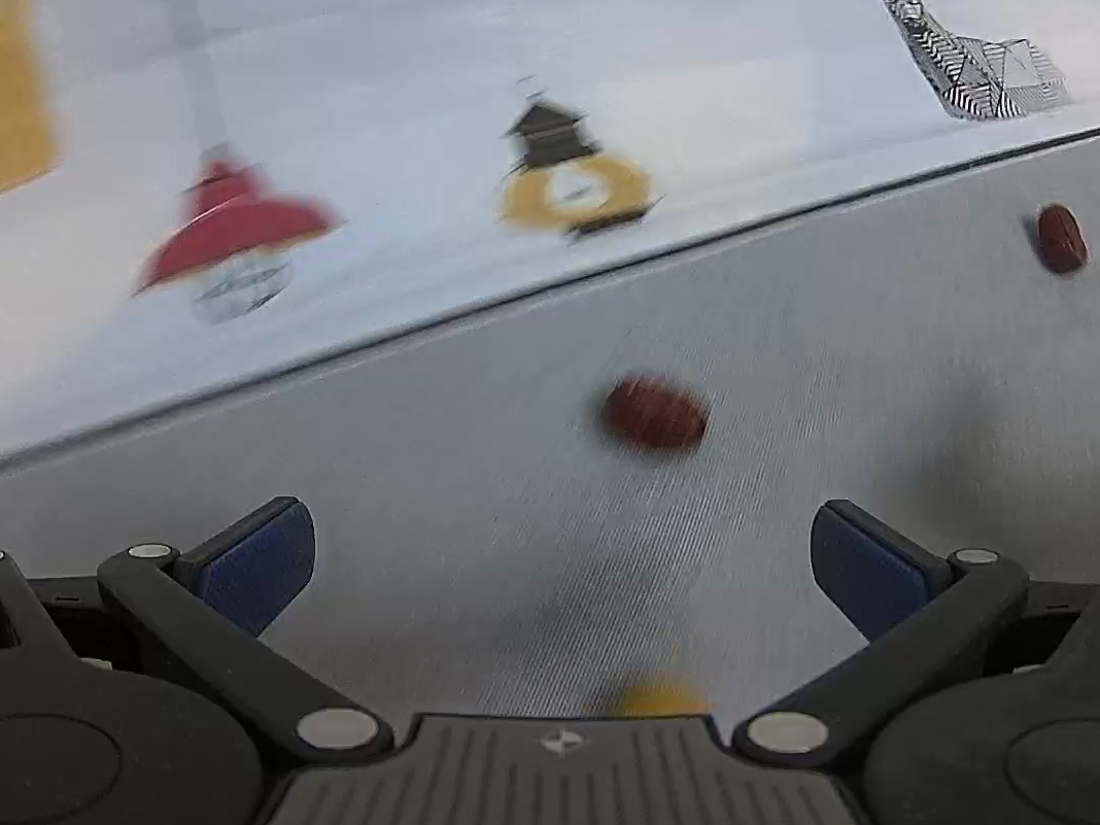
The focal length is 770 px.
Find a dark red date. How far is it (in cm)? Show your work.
Pixel: (653, 415)
Endpoints: (651, 454), (654, 376)
Apparent size = sqrt((654 - 651)^2 + (454 - 376)^2) = 78 px
Actual size ≈ 2.5 cm
Distance from the camera = focal length * actual size / apparent size = 770 * 2.5 / 78 = 24.7 cm
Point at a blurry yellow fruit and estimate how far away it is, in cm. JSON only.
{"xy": [646, 699], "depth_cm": 18.8}
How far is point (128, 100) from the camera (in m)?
0.269
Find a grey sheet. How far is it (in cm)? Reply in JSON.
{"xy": [898, 375], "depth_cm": 26.1}
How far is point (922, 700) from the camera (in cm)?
6.6
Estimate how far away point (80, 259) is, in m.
0.263
